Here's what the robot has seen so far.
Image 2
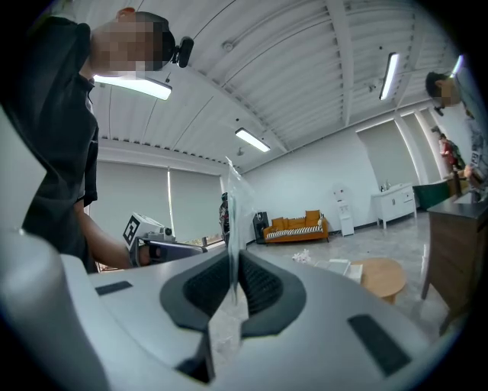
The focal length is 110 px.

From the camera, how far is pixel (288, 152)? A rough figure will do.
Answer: 12 feet.
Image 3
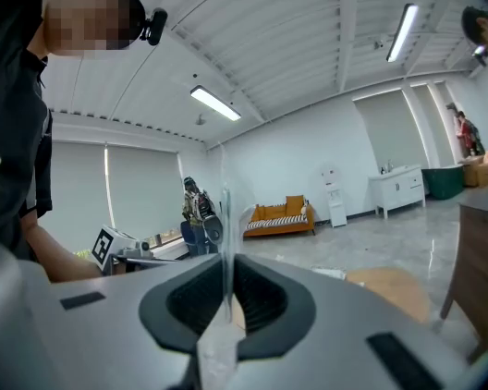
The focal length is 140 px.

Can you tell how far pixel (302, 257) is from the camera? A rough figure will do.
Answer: It's about 6 feet away.
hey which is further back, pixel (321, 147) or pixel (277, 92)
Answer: Pixel (321, 147) is further.
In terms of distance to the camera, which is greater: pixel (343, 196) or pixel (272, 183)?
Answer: Pixel (272, 183), I'd say.
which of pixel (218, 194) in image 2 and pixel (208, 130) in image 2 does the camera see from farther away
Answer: Pixel (218, 194) in image 2 is farther.
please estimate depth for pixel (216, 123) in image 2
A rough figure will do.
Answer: Close to 7 feet.
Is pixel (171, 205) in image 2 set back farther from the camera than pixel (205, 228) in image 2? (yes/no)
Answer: No
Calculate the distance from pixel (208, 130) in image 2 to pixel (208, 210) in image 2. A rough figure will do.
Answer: Straight line: 7 feet.
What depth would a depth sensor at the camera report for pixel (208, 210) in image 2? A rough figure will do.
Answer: Approximately 11 feet.
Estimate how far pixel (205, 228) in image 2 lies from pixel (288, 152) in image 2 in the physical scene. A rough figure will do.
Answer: Straight line: 12 feet.
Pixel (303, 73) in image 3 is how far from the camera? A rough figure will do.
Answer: I'd estimate 6 feet.
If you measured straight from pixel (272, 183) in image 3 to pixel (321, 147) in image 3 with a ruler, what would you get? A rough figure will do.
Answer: About 5 feet.
